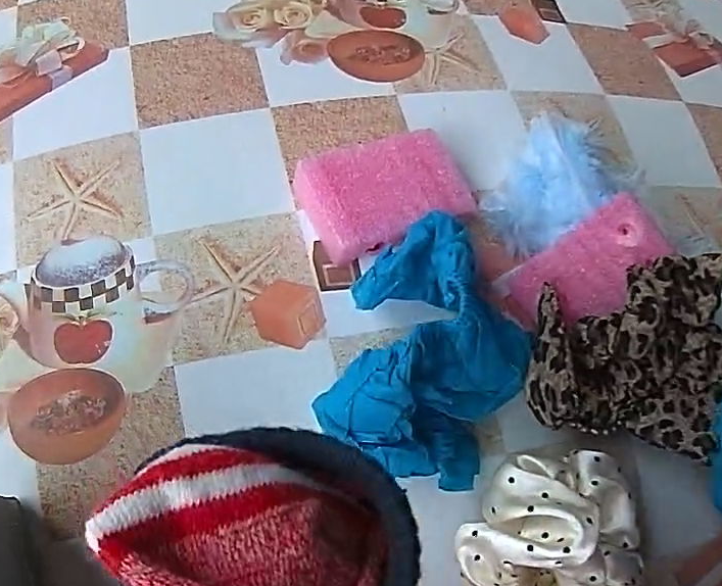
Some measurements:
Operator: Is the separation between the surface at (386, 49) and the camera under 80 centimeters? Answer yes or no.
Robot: Yes
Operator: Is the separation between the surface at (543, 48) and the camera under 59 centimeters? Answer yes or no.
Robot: Yes
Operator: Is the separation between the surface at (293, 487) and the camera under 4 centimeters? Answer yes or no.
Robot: No
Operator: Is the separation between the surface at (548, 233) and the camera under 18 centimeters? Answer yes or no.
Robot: No
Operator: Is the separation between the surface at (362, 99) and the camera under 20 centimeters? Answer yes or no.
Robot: No
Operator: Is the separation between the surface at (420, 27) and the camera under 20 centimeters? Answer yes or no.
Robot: No
